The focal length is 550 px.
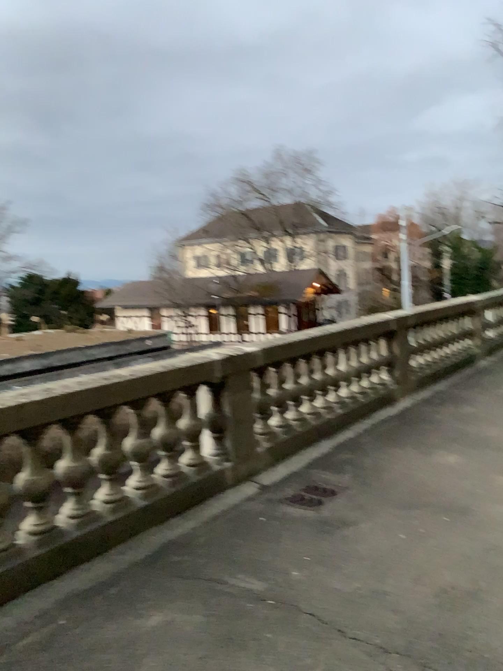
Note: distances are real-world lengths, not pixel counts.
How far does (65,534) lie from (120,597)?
0.57m

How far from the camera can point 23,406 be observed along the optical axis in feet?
9.96

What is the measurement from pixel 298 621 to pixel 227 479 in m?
1.87

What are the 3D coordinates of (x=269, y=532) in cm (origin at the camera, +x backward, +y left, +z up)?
(-362, -13, -133)

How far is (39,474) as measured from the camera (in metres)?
3.16

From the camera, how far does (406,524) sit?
3531 mm

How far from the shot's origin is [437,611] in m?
2.56

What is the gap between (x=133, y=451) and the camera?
12.1ft

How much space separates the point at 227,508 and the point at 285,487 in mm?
591

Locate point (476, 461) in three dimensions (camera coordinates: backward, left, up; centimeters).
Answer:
(-459, -187, -110)

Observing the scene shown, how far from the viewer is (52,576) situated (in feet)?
10.4

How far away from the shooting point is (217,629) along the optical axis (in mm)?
2598

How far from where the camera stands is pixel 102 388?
3412mm

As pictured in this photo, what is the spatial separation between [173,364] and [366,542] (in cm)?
173

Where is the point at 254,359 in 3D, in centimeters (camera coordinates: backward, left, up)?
(-457, -3, -25)

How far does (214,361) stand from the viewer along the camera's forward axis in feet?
13.8

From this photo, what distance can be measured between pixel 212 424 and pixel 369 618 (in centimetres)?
204
